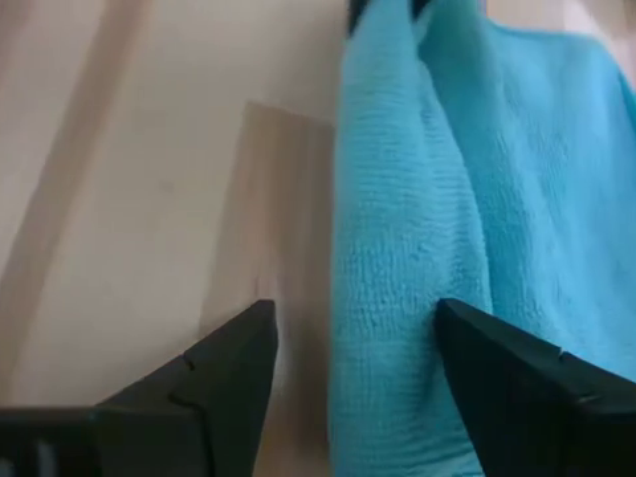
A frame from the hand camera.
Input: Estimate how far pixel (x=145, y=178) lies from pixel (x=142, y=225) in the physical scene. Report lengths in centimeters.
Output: 1 cm
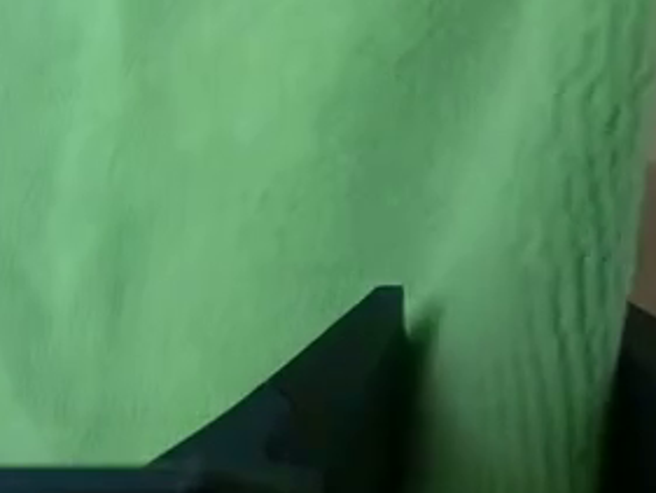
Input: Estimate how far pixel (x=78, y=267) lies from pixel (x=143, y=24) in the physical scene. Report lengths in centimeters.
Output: 6 cm
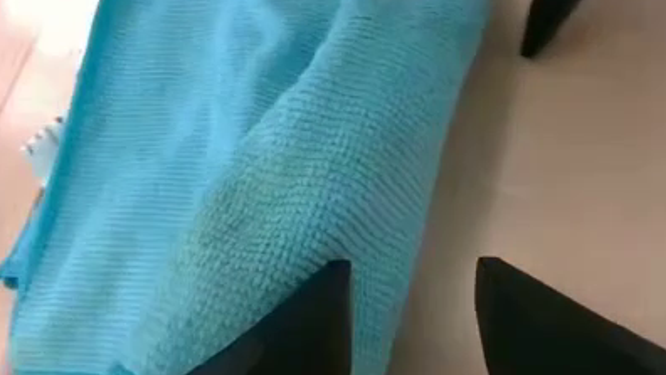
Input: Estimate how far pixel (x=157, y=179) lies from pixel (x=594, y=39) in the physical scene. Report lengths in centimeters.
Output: 13 cm
